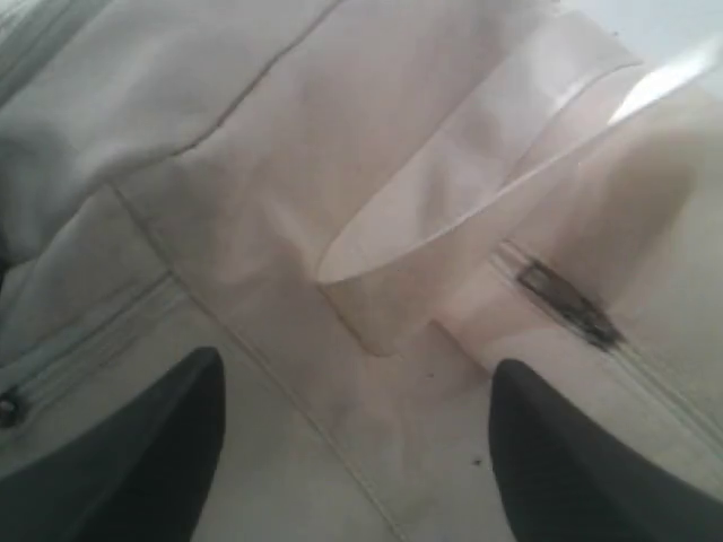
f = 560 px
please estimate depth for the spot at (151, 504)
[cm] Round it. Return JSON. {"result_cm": 8}
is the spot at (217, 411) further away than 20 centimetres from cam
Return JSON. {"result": false}
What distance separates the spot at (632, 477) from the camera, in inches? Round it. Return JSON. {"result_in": 3}
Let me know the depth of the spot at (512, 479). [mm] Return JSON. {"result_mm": 106}
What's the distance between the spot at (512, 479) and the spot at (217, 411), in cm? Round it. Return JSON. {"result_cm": 6}
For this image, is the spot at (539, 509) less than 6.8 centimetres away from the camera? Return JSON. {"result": false}
